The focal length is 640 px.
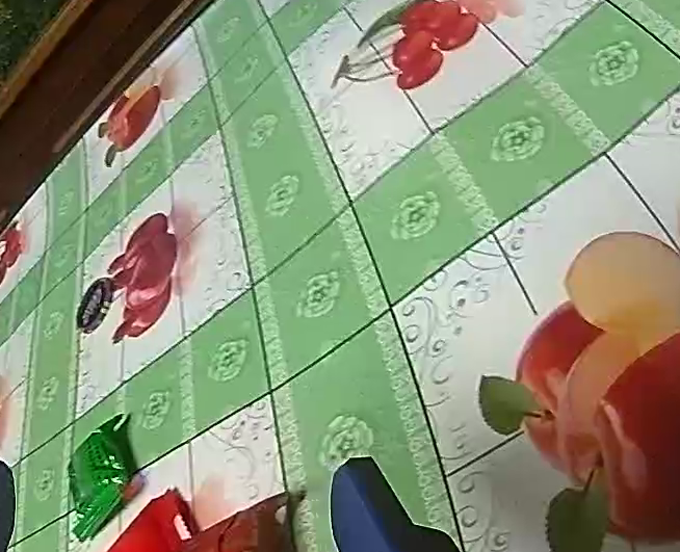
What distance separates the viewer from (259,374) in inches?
10.04

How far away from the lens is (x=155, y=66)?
1.594 ft

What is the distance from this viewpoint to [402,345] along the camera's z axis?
21.7 centimetres

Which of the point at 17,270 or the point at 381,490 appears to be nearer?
the point at 381,490

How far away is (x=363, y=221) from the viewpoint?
257 mm

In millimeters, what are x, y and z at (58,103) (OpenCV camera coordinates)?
(-516, -335, 1094)

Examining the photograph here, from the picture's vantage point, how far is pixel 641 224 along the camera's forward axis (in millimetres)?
180

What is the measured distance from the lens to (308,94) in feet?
1.065

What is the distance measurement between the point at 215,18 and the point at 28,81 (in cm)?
78.1

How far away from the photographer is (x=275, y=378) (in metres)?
0.248

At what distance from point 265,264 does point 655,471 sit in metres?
0.191

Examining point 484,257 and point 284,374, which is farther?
point 284,374

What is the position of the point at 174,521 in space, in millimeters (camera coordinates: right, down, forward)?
(-62, 97, 232)

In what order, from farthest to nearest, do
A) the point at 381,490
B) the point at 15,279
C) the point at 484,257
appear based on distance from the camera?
the point at 15,279
the point at 484,257
the point at 381,490

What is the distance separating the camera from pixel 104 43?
1.044 meters

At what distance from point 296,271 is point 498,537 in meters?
0.145

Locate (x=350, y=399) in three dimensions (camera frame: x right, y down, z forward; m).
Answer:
(0.005, 0.043, 0.221)

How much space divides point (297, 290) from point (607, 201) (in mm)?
131

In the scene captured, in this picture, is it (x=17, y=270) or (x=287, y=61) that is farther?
(x=17, y=270)

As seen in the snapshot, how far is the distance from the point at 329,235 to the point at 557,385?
0.124 metres

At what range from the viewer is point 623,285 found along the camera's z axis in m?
0.175

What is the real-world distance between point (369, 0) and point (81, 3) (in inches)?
34.08

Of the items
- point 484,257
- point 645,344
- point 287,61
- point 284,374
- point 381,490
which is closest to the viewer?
point 381,490
